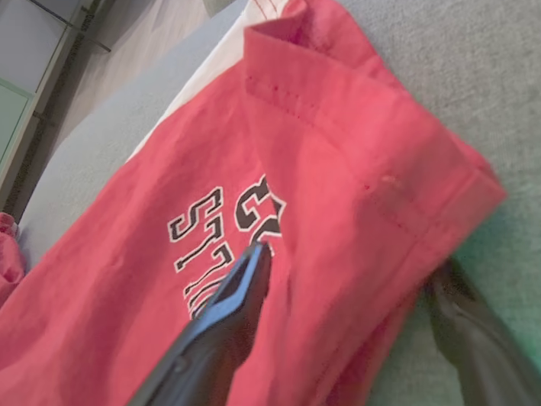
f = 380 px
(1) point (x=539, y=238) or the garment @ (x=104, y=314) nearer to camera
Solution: For point (x=539, y=238) versus the garment @ (x=104, y=314), closer to the camera is point (x=539, y=238).
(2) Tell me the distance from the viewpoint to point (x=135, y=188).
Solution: From the viewpoint of this photo, point (x=135, y=188) is 17 cm away.
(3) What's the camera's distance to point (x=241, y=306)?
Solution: The depth of point (x=241, y=306) is 8 cm.
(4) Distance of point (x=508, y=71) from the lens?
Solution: The depth of point (x=508, y=71) is 9 cm.
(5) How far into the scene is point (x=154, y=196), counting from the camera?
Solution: From where the picture was taken, point (x=154, y=196) is about 16 cm away.
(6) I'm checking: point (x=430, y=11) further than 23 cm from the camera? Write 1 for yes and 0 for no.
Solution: 0
